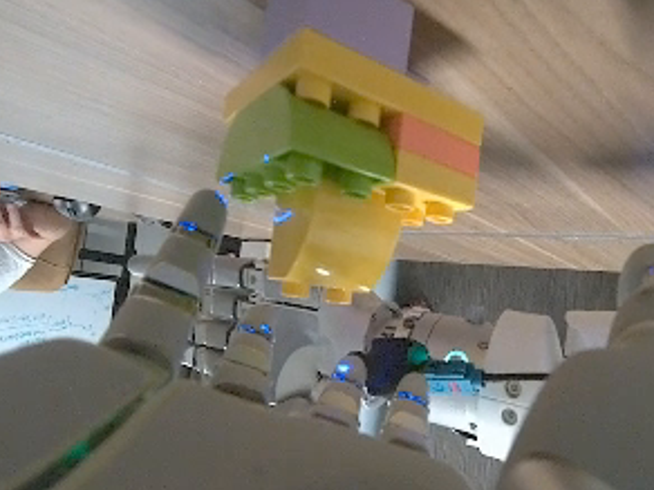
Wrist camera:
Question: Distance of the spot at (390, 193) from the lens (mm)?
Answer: Roughly 151mm from the viewpoint.

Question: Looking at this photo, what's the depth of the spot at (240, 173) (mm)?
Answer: Approximately 165mm.

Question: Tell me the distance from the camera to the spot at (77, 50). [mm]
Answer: I'd say 232mm.

